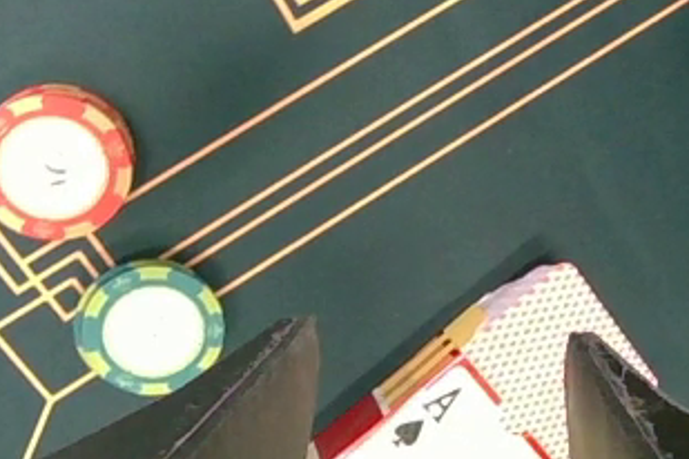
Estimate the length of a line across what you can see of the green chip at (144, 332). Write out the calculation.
Actual span ~ 4.0 cm
Edges: (101, 376), (199, 278)
Span in the image = sqrt((199 - 101)**2 + (376 - 278)**2) = 139 px
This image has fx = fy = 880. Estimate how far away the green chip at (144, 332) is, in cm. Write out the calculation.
Distance = focal length * actual span / span in the image = 880 * 4.0 / 139 = 25.3 cm
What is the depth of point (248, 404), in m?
0.110
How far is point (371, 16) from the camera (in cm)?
26.7
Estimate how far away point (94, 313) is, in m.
0.249
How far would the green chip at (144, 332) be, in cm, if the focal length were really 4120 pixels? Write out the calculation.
Distance = focal length * actual span / span in the image = 4120 * 4.0 / 139 = 118.6 cm
